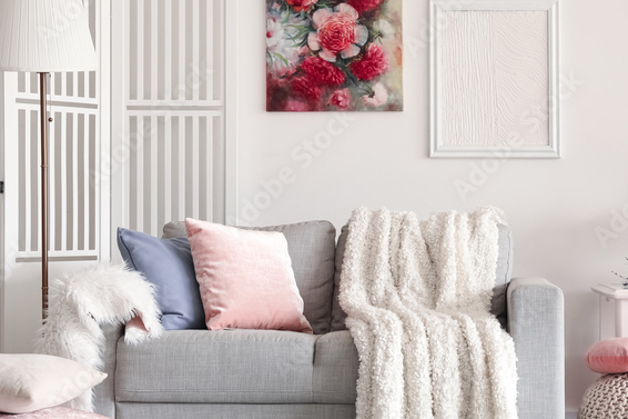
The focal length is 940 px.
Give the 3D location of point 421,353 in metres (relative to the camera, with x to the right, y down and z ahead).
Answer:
(0.33, 0.44, 2.86)

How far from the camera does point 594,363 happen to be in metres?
3.16

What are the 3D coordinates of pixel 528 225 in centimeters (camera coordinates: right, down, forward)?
(91, 7, 392)

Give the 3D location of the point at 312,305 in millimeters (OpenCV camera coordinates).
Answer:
(-4, 353, 3509)

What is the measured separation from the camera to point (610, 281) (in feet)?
12.7

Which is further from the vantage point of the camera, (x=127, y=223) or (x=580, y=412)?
(x=127, y=223)

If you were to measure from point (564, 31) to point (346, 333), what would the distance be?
175cm

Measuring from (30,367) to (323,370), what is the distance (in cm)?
84

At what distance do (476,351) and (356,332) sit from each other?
37 centimetres

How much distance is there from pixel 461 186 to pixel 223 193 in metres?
1.00

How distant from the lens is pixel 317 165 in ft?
13.1

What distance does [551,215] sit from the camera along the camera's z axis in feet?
12.8

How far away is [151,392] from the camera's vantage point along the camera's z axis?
9.64 ft

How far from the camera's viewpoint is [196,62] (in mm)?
3970

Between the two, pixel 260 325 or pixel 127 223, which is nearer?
pixel 260 325

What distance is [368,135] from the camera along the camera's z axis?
3.98m

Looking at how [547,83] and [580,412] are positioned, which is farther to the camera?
[547,83]

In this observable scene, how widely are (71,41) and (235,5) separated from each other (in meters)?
0.79

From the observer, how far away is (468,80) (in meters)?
3.92

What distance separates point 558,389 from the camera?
2842 mm

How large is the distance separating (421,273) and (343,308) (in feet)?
1.05
